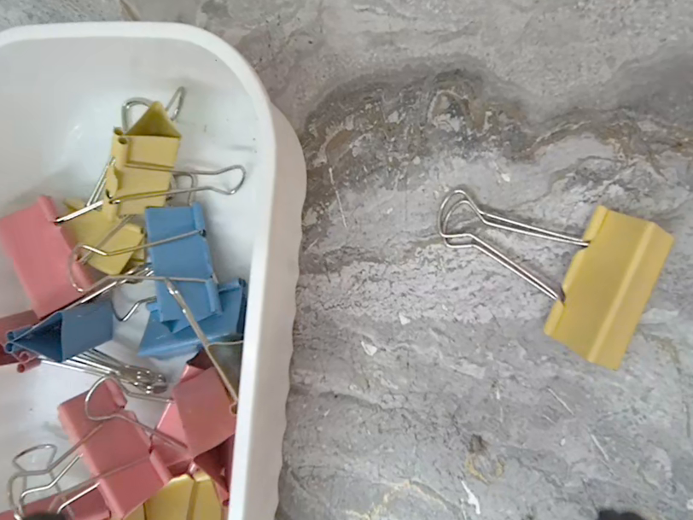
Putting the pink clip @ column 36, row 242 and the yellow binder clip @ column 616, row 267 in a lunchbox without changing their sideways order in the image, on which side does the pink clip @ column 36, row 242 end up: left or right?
left
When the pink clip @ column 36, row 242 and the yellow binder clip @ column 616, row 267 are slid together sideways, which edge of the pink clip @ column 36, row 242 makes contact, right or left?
right
